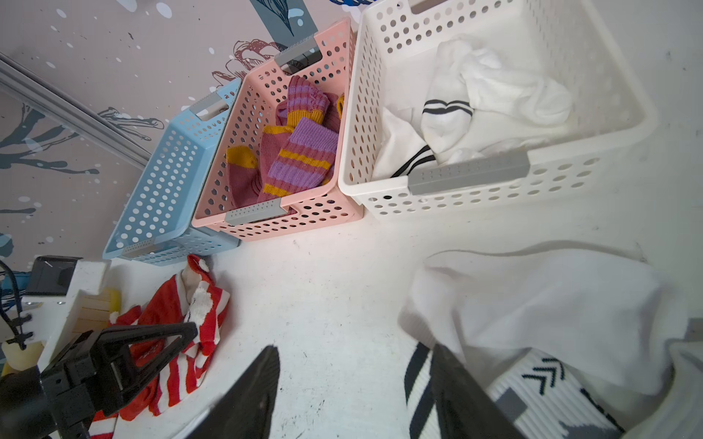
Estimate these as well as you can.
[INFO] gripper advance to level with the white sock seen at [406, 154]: 23 centimeters.
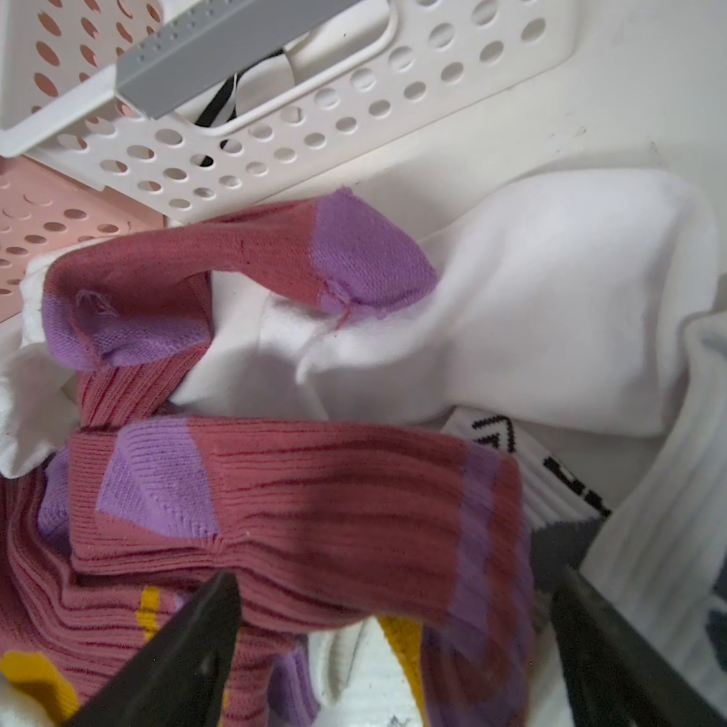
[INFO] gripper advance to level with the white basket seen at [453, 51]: 11 centimeters.
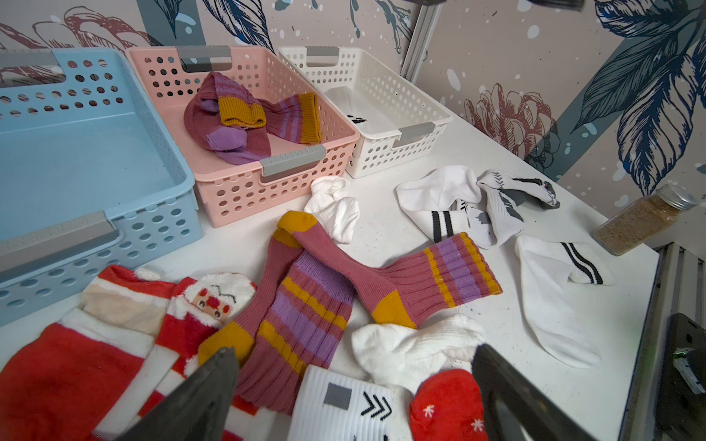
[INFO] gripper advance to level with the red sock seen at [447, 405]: 6 centimeters.
